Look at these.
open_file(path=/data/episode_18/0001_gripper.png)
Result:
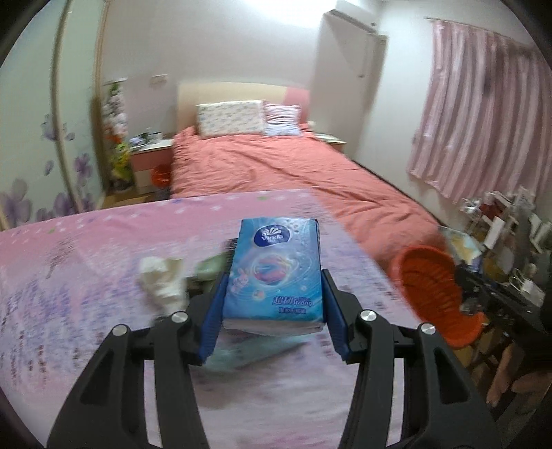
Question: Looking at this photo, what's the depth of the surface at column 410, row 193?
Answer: 2.38 m.

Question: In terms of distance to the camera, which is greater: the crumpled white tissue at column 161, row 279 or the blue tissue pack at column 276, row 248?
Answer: The crumpled white tissue.

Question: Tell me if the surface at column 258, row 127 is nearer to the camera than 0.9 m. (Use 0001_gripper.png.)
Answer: No.

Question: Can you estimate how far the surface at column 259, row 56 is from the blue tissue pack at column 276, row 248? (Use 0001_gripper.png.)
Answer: 2.45 m.

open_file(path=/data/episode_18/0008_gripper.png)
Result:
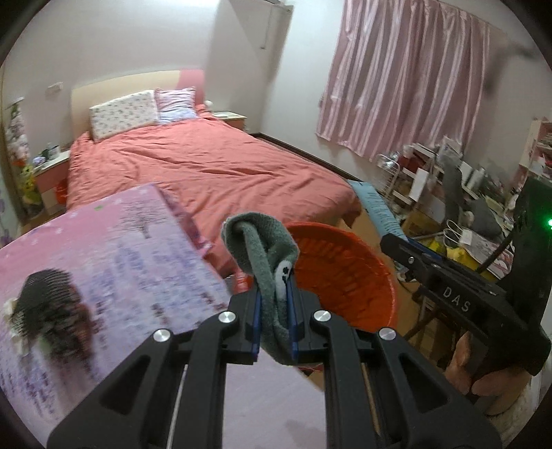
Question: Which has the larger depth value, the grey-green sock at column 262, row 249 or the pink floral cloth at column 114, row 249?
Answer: The pink floral cloth.

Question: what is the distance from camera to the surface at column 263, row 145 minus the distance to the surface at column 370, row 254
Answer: 1.12 m.

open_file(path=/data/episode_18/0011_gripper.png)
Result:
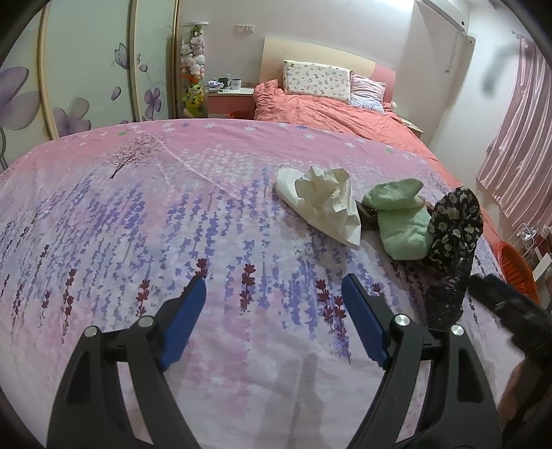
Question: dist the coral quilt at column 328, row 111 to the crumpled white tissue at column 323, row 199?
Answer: 1.54 m.

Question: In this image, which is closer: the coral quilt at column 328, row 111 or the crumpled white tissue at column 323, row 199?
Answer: The crumpled white tissue.

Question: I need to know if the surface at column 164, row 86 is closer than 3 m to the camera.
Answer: Yes.

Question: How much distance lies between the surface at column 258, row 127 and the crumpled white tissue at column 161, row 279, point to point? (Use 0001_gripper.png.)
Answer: 2.01 m.

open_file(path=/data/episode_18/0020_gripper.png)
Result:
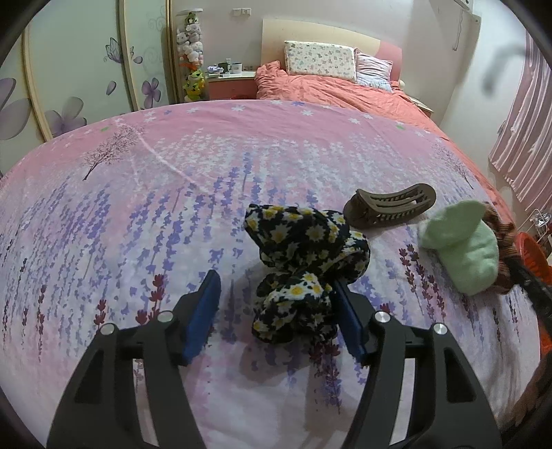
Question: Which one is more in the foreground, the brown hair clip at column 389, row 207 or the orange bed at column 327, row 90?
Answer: The brown hair clip.

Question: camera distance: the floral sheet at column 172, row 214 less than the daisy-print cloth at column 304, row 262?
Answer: No.

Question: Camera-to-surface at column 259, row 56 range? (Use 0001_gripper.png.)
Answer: 1.74 m.

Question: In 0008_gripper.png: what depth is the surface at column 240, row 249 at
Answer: 0.12 m.

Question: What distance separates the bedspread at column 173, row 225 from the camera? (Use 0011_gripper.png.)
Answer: 0.18 m.

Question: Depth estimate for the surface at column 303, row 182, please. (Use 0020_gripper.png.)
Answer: 0.19 m.

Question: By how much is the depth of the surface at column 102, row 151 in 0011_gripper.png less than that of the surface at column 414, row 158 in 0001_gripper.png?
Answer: 1.89 m.

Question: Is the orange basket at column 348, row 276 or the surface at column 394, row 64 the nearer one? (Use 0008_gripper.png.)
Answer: The orange basket at column 348, row 276.

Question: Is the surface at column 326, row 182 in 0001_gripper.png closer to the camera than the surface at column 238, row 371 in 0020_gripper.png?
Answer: No.

